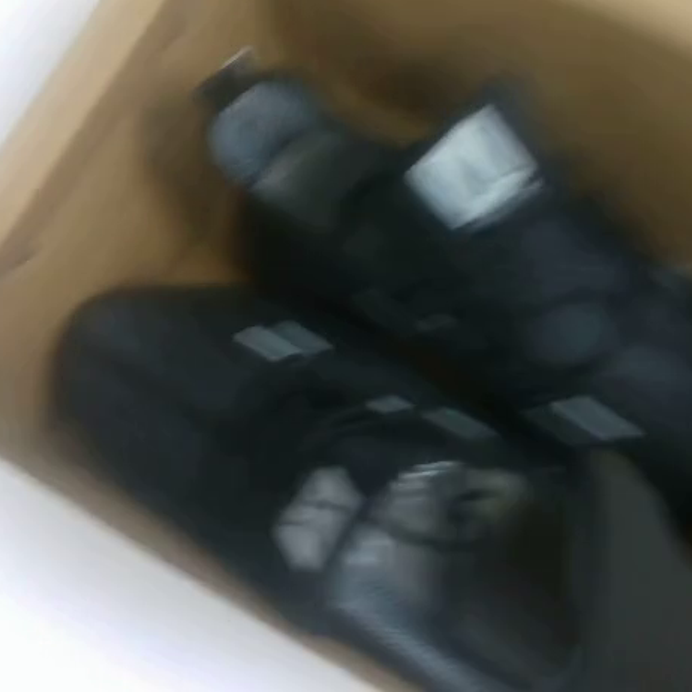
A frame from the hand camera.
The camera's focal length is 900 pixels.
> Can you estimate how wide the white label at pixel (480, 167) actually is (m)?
0.036
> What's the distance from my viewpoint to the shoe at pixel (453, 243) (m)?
0.317
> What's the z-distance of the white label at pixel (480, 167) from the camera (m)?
0.303
